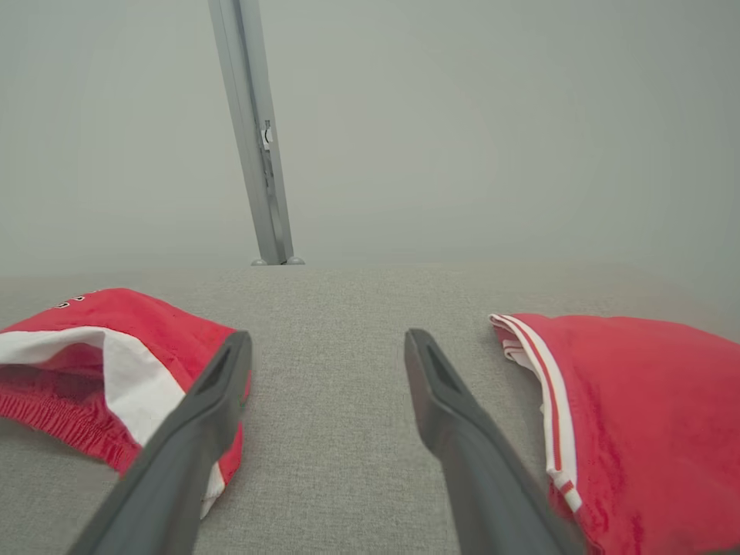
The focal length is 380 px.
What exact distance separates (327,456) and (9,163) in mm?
909

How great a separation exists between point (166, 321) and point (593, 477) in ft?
0.883

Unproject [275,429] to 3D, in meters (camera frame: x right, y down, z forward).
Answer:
(-0.062, 0.101, 0.239)

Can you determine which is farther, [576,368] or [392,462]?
[576,368]

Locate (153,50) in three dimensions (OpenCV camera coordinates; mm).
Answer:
(-354, -374, 604)

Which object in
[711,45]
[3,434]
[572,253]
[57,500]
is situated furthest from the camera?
[572,253]

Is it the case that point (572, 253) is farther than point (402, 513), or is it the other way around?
point (572, 253)

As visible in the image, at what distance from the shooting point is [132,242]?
2.505ft

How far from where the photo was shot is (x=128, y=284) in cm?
43.7

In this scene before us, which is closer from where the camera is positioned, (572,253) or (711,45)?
(711,45)

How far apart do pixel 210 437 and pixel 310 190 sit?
680mm

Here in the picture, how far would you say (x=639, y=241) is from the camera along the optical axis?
0.714 m

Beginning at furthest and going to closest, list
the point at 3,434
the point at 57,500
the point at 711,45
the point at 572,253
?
the point at 572,253 > the point at 711,45 > the point at 3,434 > the point at 57,500

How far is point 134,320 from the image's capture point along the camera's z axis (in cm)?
24.2

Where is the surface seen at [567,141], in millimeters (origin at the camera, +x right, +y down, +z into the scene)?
(308, -213, 648)

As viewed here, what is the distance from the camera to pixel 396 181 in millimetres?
698

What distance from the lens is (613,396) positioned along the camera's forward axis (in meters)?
0.233

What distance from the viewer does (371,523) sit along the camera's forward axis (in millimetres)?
191

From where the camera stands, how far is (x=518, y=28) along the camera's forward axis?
584mm

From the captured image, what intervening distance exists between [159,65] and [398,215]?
1.571 feet

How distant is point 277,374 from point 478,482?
0.786 feet

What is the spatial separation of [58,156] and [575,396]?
0.909 metres

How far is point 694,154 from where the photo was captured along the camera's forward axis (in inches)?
25.26
